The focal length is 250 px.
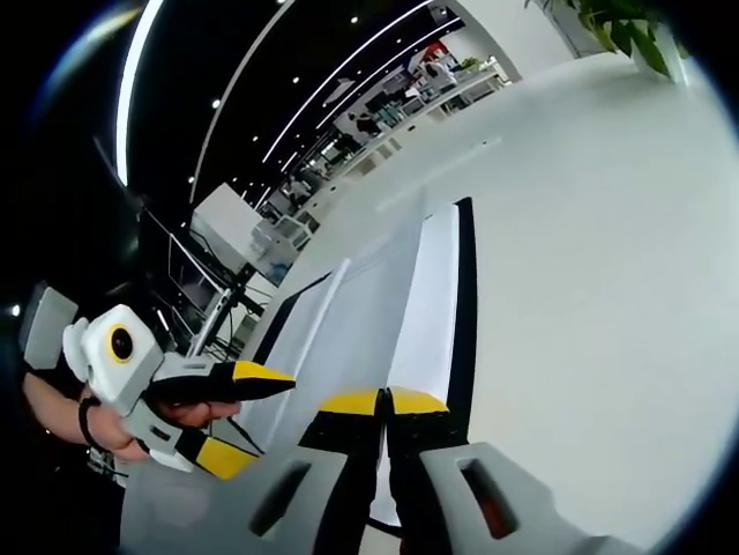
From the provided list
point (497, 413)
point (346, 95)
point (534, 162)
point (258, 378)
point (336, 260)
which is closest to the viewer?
point (497, 413)

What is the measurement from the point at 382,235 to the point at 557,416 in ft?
1.128

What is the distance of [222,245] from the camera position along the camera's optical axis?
149.56 inches

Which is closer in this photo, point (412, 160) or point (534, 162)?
point (534, 162)

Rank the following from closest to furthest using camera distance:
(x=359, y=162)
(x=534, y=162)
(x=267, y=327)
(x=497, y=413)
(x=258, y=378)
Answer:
(x=497, y=413) → (x=258, y=378) → (x=534, y=162) → (x=267, y=327) → (x=359, y=162)

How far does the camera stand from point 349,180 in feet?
8.656

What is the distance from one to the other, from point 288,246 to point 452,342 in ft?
12.286

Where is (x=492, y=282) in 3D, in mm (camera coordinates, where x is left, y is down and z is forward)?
(-83, 0, 165)

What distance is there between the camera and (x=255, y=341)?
546mm

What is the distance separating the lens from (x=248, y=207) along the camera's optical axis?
4.255 m

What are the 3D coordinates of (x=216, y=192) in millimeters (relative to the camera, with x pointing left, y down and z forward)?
(3285, -1828, 3891)

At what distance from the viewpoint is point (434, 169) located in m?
0.431

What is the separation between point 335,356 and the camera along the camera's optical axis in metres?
0.227

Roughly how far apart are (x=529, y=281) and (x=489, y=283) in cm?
3.3

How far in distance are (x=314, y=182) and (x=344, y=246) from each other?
4622 mm

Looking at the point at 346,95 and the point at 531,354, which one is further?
the point at 346,95

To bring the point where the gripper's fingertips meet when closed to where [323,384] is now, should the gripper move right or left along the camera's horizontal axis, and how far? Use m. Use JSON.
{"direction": "left", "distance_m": 0.055}

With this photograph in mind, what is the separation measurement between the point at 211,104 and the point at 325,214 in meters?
2.174

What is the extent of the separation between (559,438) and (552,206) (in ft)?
0.572

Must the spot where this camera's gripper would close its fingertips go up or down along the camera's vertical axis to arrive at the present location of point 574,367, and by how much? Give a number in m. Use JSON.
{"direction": "up", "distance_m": 0.020}

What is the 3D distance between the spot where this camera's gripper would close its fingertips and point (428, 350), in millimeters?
44

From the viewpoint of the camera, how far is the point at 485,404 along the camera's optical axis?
0.367ft

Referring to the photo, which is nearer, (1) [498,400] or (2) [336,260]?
(1) [498,400]

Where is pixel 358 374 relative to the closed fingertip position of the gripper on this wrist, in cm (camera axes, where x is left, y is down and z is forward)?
(2.1, 1.2, 6.2)

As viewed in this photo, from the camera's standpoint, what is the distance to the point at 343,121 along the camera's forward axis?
464.5cm

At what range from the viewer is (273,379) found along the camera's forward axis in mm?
159

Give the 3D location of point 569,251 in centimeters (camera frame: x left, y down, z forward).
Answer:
(-12.9, -2.1, 12.7)
